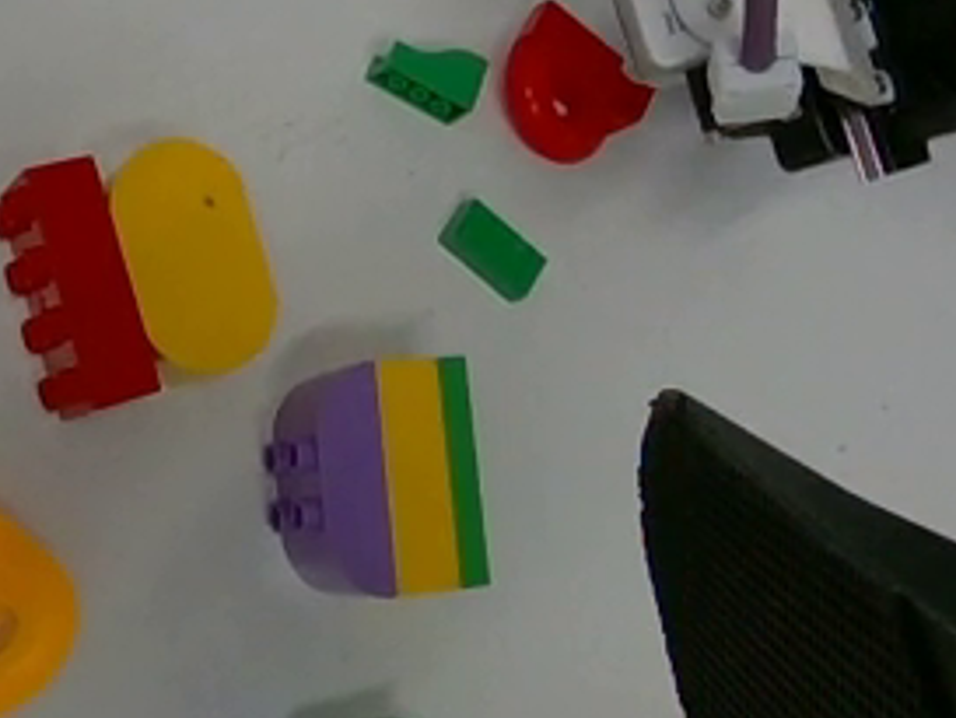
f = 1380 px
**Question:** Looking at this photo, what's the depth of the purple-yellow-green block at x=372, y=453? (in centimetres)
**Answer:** The camera is 36.9 centimetres from the purple-yellow-green block at x=372, y=453.

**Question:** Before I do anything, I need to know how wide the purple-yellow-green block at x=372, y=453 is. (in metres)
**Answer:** It's about 0.056 metres across.

